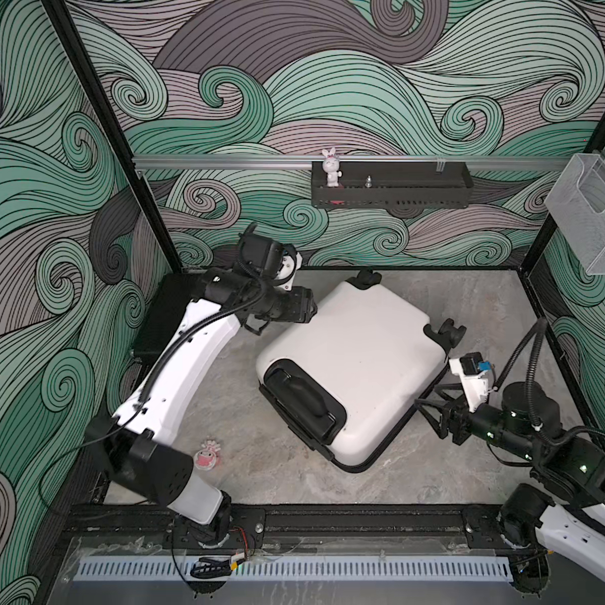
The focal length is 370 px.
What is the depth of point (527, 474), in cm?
82.0
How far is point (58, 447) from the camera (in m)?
0.74
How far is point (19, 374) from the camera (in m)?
0.66
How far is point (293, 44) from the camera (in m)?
0.79
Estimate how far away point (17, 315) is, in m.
0.65
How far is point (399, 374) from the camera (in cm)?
74.1
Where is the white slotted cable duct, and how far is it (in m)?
(167, 567), 0.709 m
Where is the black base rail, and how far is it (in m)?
(255, 527), 0.744 m
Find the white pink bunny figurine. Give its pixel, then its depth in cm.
(330, 163), 90.1 cm
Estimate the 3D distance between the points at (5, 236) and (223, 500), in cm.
58.8
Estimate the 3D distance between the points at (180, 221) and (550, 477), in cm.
113.0
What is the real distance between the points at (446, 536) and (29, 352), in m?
0.88
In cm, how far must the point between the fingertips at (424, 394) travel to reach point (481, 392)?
11.7
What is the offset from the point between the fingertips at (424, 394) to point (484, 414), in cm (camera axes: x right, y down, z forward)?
7.2, 0.6, -10.0
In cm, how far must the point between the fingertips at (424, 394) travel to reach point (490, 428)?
14.0
